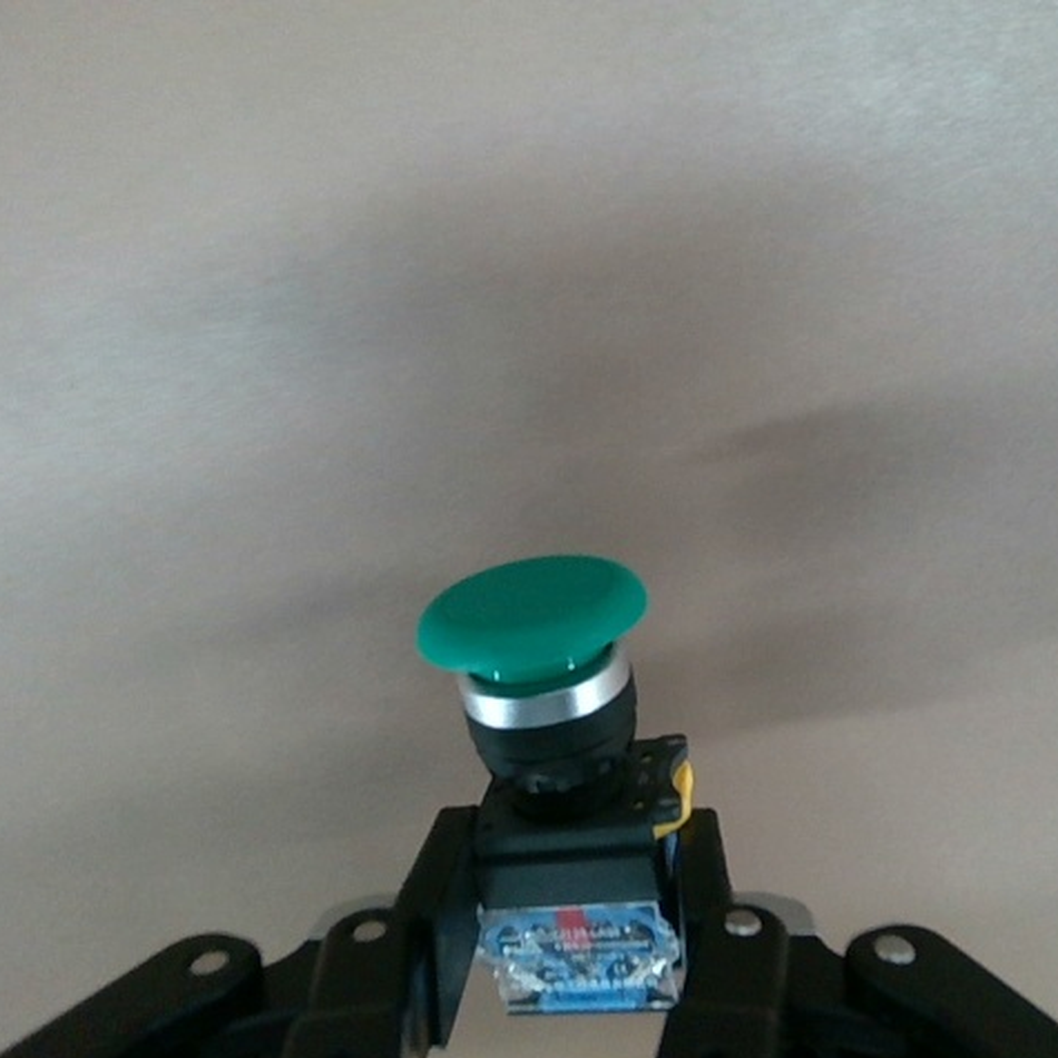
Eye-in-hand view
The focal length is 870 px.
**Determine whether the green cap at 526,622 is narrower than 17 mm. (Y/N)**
N

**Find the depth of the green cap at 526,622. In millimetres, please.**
about 143 mm

